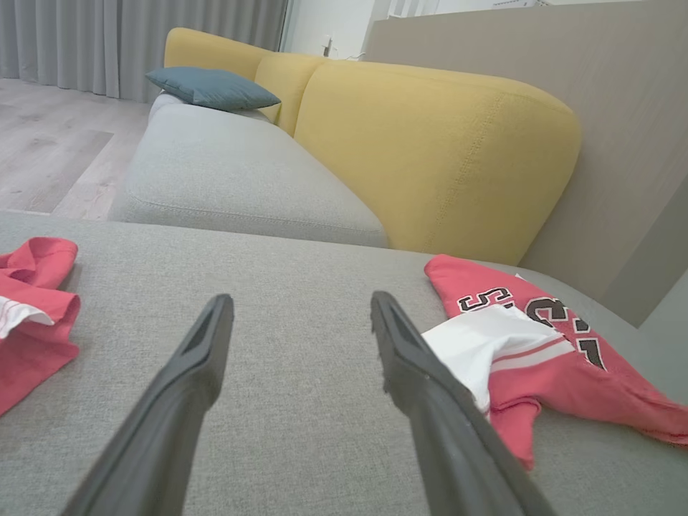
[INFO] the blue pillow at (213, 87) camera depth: 60 inches.
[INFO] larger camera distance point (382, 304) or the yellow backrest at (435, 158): The yellow backrest at (435, 158).
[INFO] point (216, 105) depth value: 59 inches.
